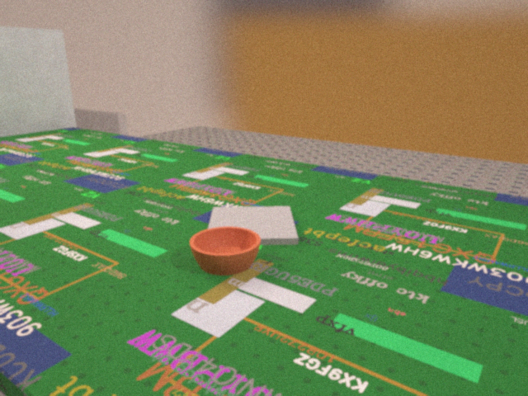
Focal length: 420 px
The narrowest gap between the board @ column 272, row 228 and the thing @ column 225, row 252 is 1.3 centimetres.
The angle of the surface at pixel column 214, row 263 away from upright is 17 deg.
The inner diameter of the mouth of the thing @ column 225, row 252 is 7.9 centimetres.
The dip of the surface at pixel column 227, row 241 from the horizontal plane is 69 deg.
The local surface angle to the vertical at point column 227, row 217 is 90 deg.
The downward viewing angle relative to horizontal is 18 deg.
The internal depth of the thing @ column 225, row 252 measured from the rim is 2.4 centimetres.
